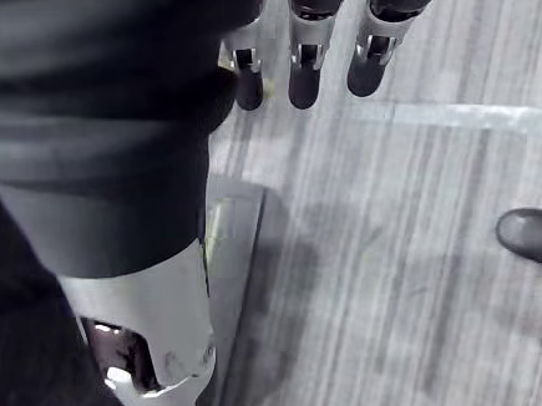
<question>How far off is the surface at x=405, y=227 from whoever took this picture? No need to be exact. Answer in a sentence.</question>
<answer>From the lens, the surface at x=405, y=227 is about 58 cm away.</answer>
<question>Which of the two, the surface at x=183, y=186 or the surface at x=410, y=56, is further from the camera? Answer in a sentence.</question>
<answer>Between the surface at x=183, y=186 and the surface at x=410, y=56, the more distant from the lens is the surface at x=410, y=56.</answer>
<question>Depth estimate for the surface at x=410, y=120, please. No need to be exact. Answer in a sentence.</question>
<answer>The camera depth at the surface at x=410, y=120 is 59 cm.</answer>
